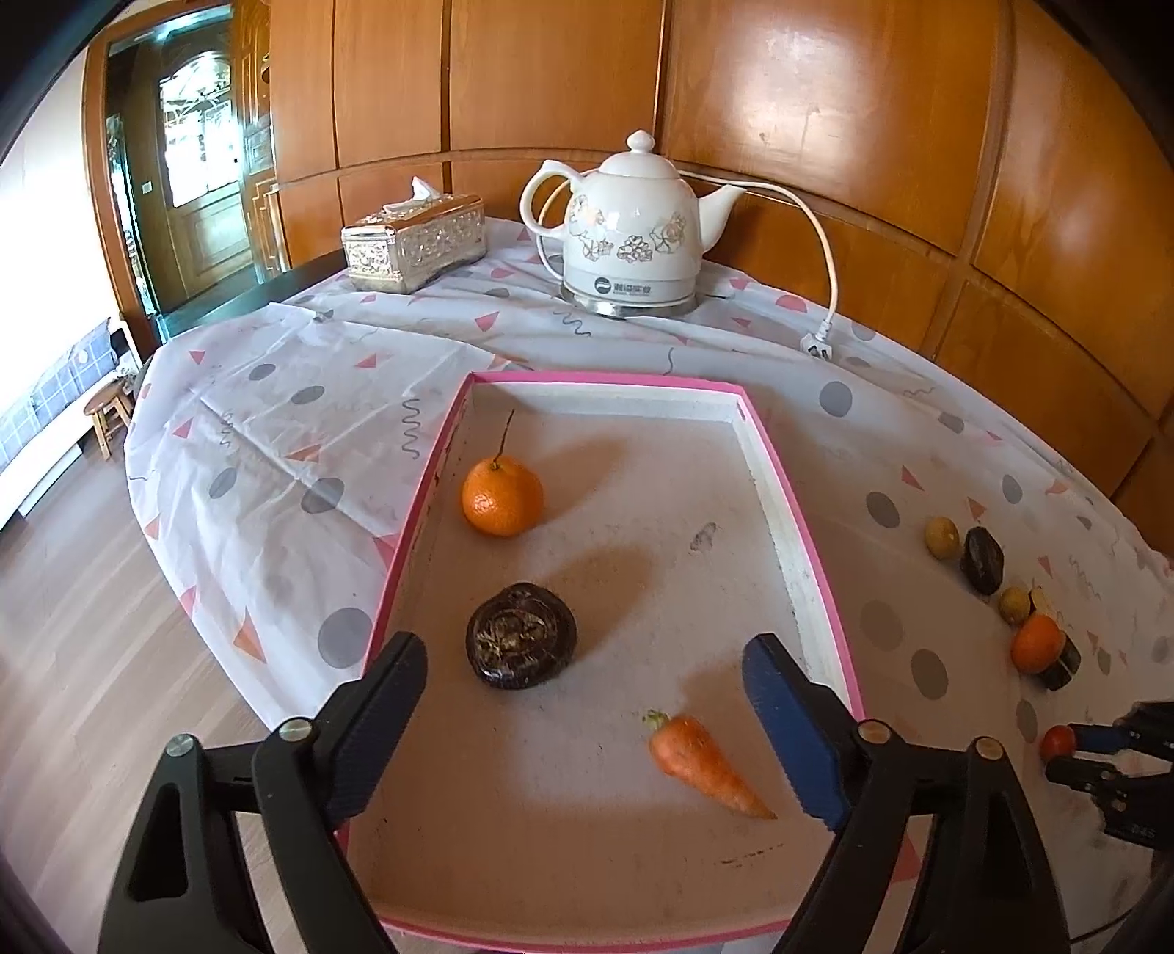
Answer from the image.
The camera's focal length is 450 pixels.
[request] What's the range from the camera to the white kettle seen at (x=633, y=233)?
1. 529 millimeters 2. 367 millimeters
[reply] 2
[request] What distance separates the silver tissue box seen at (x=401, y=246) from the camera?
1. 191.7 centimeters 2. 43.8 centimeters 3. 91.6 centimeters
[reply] 2
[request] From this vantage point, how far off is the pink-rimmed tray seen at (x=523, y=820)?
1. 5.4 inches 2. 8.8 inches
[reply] 1
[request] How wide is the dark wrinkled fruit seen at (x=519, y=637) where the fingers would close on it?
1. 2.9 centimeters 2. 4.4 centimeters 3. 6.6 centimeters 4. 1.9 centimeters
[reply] 2
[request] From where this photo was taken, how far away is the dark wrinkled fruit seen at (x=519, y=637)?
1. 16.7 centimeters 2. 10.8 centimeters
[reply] 1
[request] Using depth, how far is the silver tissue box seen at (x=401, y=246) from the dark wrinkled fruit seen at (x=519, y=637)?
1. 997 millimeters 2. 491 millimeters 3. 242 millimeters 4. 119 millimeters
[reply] 2
